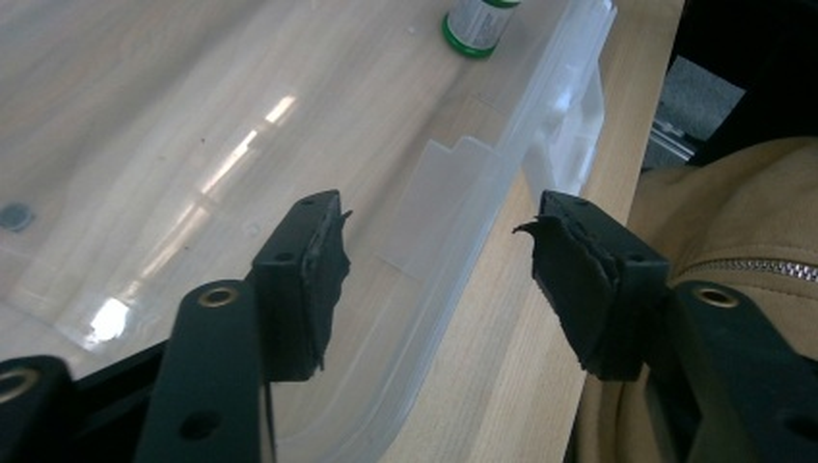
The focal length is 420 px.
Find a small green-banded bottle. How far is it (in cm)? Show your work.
Location: (477, 26)
Edges: (442, 28), (504, 28)
Size in the image = 504 − 442 = 62 px
Actual size ≈ 3.9 cm
Depth = focal length × actual size ÷ size in the image = 420 × 3.9 ÷ 62 = 26.4 cm
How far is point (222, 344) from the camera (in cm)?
6.2
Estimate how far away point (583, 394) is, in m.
0.22
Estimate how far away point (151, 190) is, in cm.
18.5
